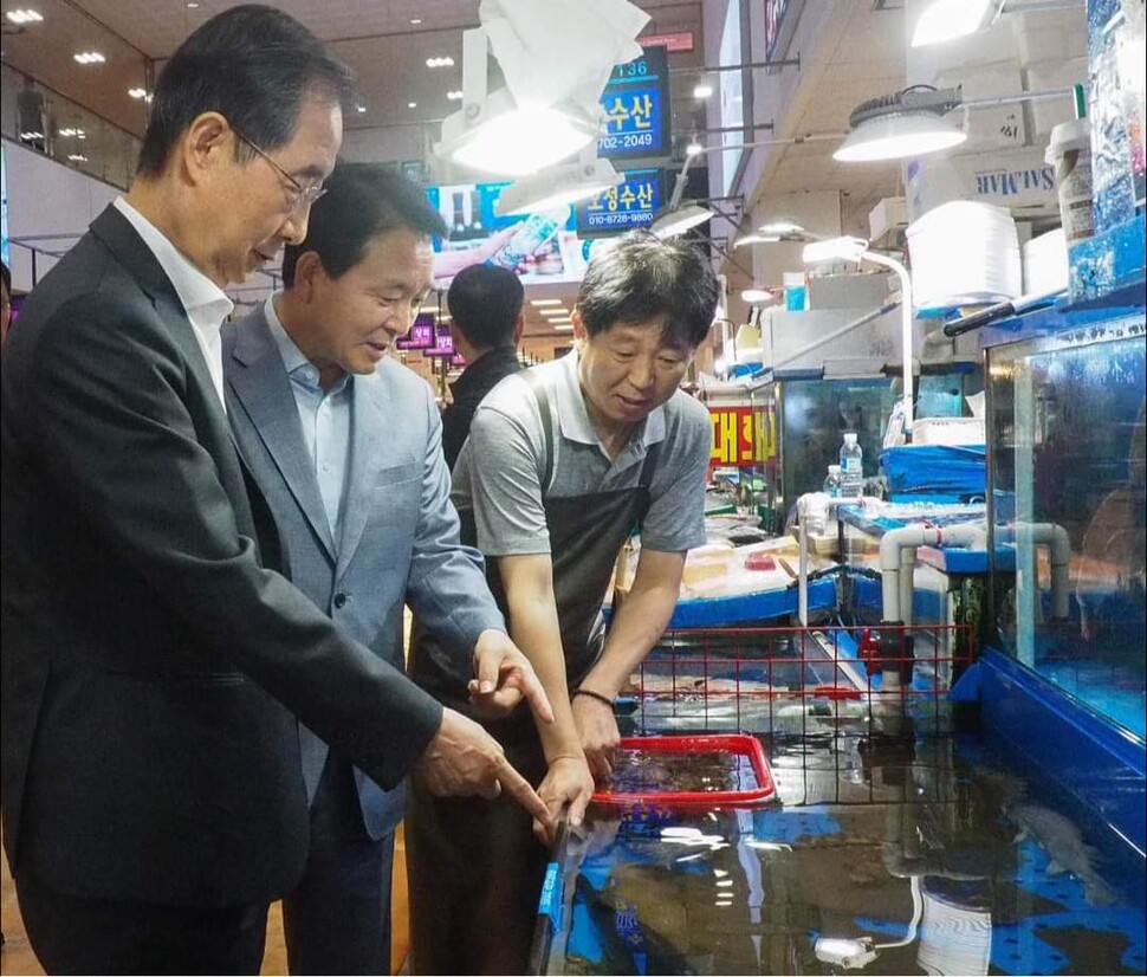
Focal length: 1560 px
- In this photo, does the red plastic tray lie less than 10 ft from the point the shot was taken from?
- yes
- Q: distance between the point at x=967, y=723 and the dark trousers located at x=138, y=935? A rough figure will do. Reply in plain English.
- 4 ft or so.
- Between the point at x=274, y=83 and the point at x=967, y=723, how much farther out is the latter? A rough figure will do. Reply in plain English.
- About 2 ft.
